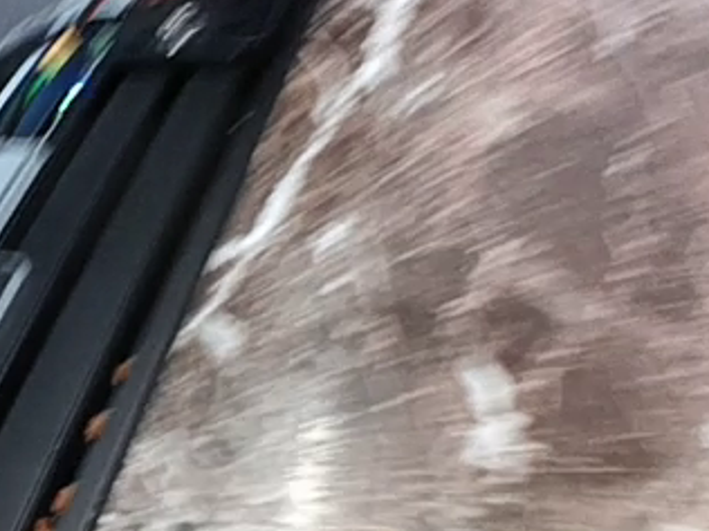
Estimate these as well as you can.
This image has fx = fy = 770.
A straight line from the surface at (x=501, y=408) to the surface at (x=131, y=514) would be 0.087 m long.
From the surface at (x=151, y=377) to the surface at (x=553, y=491) it is 0.102 m.
The surface at (x=384, y=247) lies at a distance from the surface at (x=586, y=460) of about 0.078 m.
Relative to the camera, the surface at (x=384, y=247) sits at a depth of 0.204 m.
In this image, the depth of the surface at (x=151, y=377) is roughly 0.190 m.
